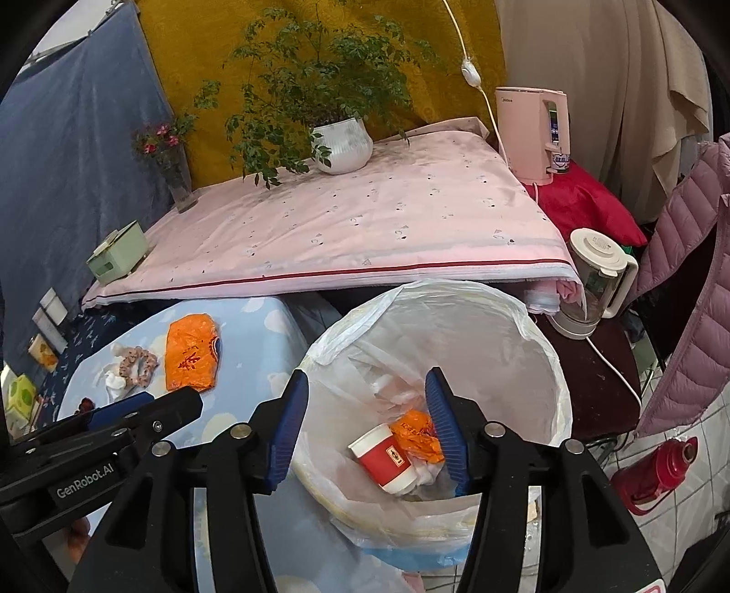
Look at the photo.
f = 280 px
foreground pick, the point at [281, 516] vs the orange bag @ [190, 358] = point at [281, 516]
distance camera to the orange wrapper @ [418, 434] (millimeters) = 372
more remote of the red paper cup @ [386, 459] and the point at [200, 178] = point at [200, 178]
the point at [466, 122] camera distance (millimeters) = 675
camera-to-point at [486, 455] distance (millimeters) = 69
